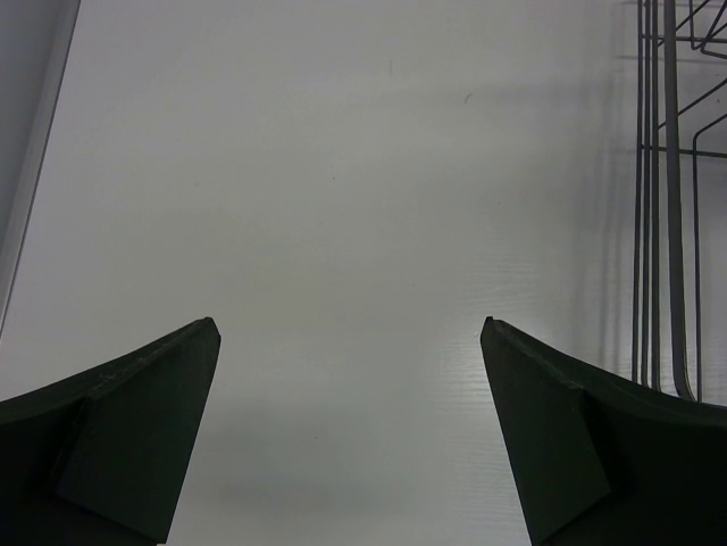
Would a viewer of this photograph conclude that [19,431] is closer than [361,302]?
Yes

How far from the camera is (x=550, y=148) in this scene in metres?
0.38

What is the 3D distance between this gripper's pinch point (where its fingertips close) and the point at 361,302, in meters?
0.21

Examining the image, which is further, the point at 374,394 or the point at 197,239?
the point at 197,239

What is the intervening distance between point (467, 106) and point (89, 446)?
0.39 m

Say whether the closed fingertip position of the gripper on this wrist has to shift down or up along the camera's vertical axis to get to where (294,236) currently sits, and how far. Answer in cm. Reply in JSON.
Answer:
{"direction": "up", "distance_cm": 5.0}

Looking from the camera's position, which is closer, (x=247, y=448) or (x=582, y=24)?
(x=247, y=448)

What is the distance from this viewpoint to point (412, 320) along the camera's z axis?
1.150ft

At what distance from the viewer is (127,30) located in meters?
0.47

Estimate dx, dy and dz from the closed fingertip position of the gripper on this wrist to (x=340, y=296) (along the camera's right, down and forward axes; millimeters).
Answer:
(-16, 0, 212)

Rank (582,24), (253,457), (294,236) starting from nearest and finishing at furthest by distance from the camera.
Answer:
(253,457)
(294,236)
(582,24)

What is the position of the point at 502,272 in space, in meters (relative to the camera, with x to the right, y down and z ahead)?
(0.107, -0.001, 0.355)

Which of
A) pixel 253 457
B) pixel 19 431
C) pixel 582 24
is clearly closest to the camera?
pixel 19 431

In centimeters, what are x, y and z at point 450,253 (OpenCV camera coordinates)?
(6.7, -1.7, 36.3)

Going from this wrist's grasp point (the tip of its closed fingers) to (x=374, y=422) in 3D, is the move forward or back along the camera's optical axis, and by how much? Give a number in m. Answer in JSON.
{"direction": "forward", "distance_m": 0.182}

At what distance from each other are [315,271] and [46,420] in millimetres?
299

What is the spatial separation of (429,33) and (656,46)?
0.20 m

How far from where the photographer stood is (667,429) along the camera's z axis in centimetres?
5.9

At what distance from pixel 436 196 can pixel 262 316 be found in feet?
0.58

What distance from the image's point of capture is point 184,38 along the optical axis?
1.500ft

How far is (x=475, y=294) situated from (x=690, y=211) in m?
0.19

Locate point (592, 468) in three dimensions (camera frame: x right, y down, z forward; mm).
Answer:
(40, 35, 79)

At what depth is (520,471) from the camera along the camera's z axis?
115 mm

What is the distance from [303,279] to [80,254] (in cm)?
20.9

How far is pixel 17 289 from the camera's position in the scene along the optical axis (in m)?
0.40

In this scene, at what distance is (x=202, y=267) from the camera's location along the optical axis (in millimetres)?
380

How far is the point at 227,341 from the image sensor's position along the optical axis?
36.0 cm
